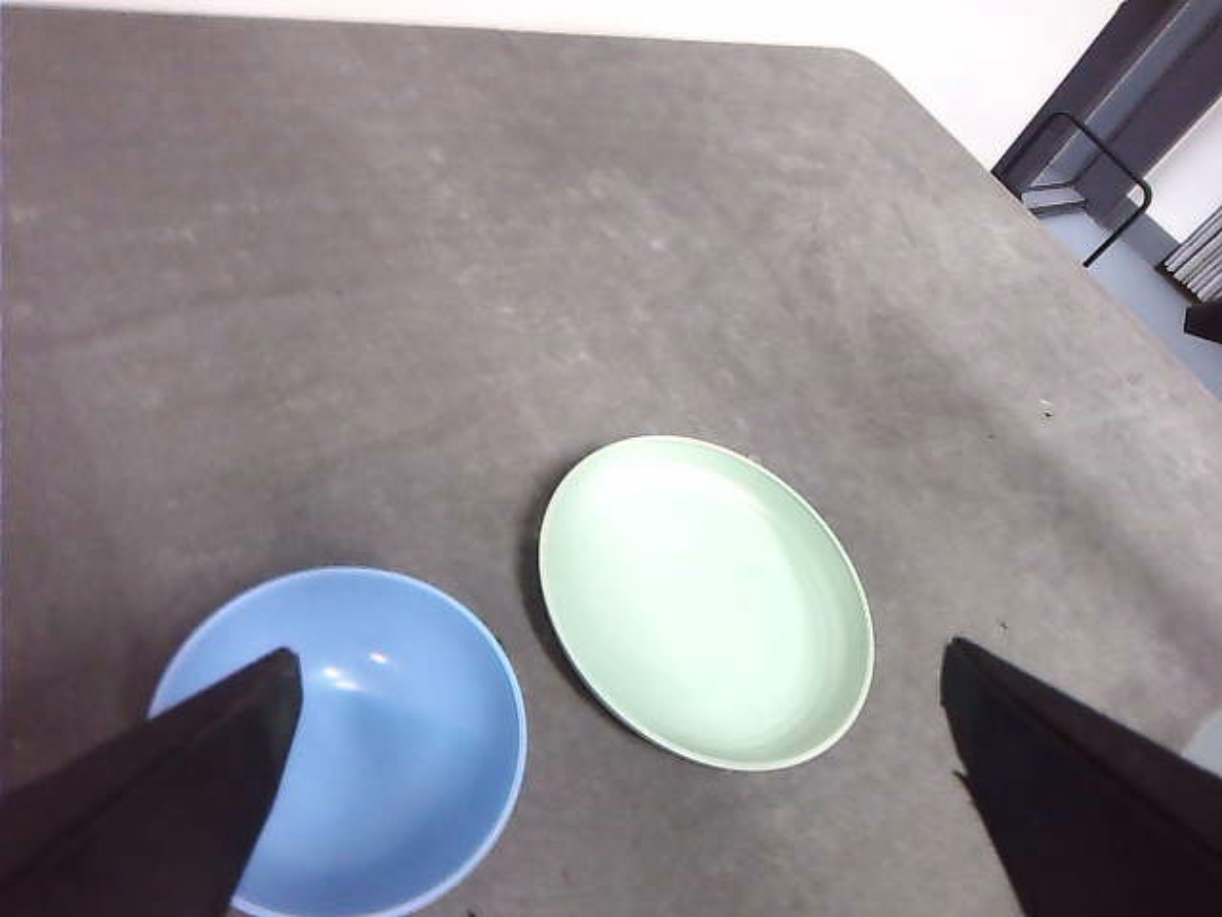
**Teleop here, how wide is the green plate at (x=707, y=600) so I can set the jaws? Roughly is fine. Use a full sentence.**
Width-wise, the green plate at (x=707, y=600) comes in at 199mm.

**What depth does the camera see the green plate at (x=707, y=600) at? Roughly is fine. Use a full sentence.**
The range from the camera to the green plate at (x=707, y=600) is 491mm.

**What's the camera depth reading for the blue bowl at (x=401, y=784)? Roughly is fine. Use a full sentence.**
The camera's distance to the blue bowl at (x=401, y=784) comes out to 365mm.

